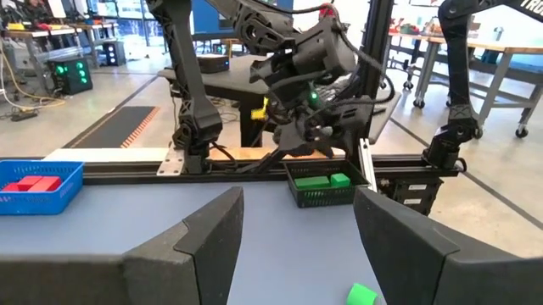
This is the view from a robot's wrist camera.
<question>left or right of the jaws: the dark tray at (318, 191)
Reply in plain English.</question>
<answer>In this image, the dark tray at (318, 191) sits on the gripper's right.</answer>
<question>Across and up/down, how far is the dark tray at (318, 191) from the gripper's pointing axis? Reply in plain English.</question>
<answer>To center the dark tray at (318, 191) on the tool axis, the gripper moves 74 millimeters right and 189 millimeters down.</answer>
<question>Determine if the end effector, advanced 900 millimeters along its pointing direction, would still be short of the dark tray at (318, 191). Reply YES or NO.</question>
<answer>NO</answer>
